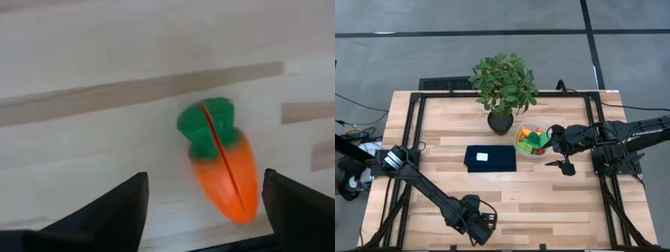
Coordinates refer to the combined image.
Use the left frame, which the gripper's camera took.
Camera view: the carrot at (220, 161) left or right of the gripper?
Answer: right
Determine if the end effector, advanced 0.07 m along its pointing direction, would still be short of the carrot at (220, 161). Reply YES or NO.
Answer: NO
